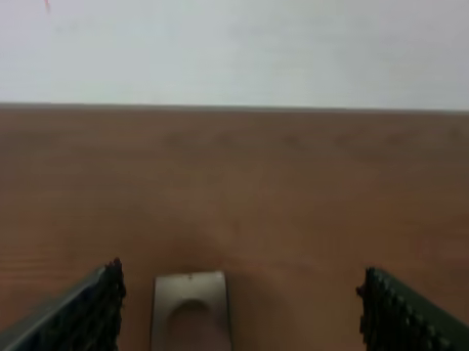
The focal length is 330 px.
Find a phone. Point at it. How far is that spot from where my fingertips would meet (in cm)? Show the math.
Where the fingertips would meet: pixel (247, 284), depth: about 9.5 cm
Phone: pixel (189, 310), depth: about 33.7 cm
Ahead = object depth - fingertip depth = 33.7 - 9.5 = 24.2 cm
Right of the fingertips: about -6.1 cm
Down from the fingertips: about 11.2 cm
Distance = sqrt(ahead^2 + right^2 + down^2) = sqrt(24.2^2 + (-6.1)^2 + 11.2^2) = 27.4 cm
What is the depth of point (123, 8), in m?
0.485
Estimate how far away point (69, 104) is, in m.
0.571
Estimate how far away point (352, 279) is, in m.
0.384
